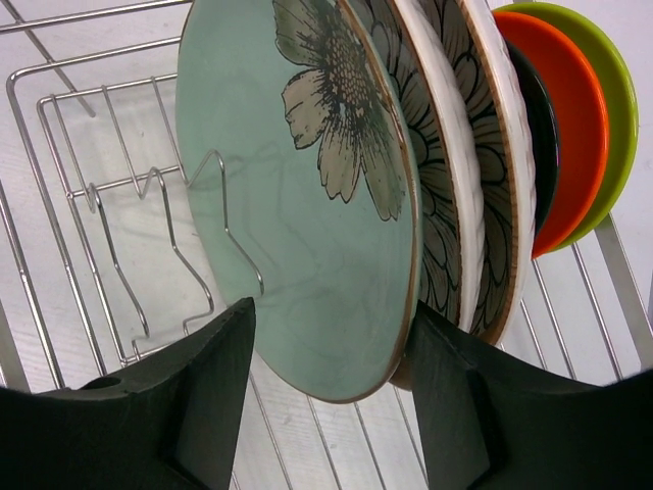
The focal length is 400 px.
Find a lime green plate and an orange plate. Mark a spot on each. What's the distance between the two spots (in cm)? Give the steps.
Lime green plate: pixel (610, 68), depth ≈ 18.7 cm
Orange plate: pixel (565, 70), depth ≈ 18.5 cm
Gap across the image ≈ 2.2 cm
Depth gap = 18.7 − 18.5 = 0.2 cm
Distance = √(gap across the image² + depth gap²) = √(2.2² + 0.2²) = 2.2 cm
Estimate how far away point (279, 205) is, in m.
0.191
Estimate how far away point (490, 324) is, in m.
0.131
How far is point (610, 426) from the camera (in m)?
0.043
